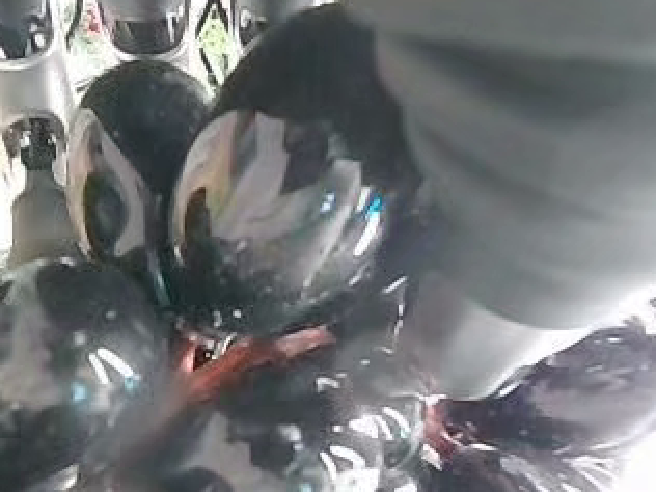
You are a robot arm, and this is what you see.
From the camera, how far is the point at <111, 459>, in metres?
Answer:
0.060 metres
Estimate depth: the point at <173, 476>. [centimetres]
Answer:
6.0 centimetres
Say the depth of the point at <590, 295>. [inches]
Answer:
2.6 inches
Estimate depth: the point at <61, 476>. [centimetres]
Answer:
5.6 centimetres
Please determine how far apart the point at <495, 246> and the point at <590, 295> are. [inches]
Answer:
0.4 inches
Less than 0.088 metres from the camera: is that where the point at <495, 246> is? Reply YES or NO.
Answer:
YES
